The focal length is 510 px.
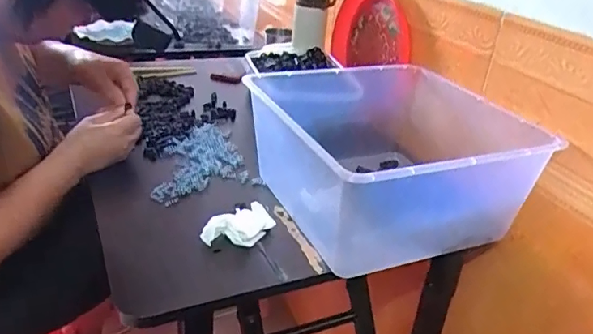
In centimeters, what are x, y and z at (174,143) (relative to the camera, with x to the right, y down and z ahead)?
(-18.4, -3.6, 76.4)

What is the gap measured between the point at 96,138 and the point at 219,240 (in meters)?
0.237

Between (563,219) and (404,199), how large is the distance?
0.301m

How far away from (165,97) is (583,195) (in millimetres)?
664

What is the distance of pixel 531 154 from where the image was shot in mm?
545

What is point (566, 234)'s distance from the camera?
67.5cm

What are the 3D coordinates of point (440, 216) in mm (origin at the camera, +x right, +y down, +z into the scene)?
(154, 53, 540)

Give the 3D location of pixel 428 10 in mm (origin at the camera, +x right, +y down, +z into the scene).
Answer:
(188, -223, 724)

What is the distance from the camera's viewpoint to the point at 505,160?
0.528 meters

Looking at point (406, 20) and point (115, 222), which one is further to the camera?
point (406, 20)

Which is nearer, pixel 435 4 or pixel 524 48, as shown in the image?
pixel 524 48

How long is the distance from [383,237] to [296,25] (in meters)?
0.542

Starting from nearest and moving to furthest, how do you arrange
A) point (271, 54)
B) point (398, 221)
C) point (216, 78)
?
point (398, 221)
point (271, 54)
point (216, 78)

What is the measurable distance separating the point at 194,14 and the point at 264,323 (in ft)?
3.199

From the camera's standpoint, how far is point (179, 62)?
1.046 meters

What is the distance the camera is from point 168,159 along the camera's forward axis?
29.46 inches

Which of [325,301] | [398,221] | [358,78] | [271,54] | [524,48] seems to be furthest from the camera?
[271,54]

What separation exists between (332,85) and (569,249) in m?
0.395

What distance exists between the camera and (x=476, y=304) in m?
0.741

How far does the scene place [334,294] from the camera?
0.684m

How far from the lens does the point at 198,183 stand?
67.2cm

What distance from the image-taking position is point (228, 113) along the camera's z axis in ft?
2.968
